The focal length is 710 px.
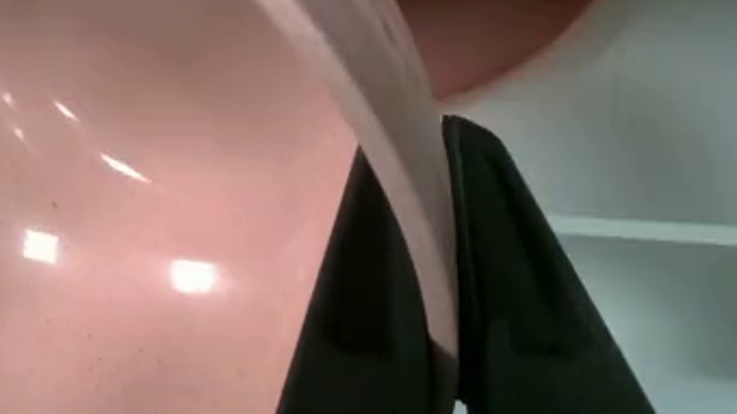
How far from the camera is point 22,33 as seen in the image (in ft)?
0.510

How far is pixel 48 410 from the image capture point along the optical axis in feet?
0.559

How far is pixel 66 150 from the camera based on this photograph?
0.169m

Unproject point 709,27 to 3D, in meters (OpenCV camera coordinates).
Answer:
(0.115, -0.061, 0.232)

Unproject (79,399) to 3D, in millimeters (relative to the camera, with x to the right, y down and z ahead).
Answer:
(-68, 45, 171)

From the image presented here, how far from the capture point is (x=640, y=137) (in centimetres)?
22.7

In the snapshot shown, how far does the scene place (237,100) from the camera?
14.9cm

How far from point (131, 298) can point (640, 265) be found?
0.386 m

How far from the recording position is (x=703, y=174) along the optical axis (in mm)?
216

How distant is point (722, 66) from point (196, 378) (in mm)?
187

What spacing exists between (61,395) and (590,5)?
0.692 ft

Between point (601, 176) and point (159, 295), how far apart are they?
0.140m

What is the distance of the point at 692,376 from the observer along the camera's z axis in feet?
1.455

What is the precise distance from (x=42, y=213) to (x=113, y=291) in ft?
0.085

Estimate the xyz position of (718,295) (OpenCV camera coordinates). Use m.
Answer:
(0.224, 0.057, 0.452)

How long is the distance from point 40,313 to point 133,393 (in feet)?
0.101

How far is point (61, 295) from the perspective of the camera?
0.573ft

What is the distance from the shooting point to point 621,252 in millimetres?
484
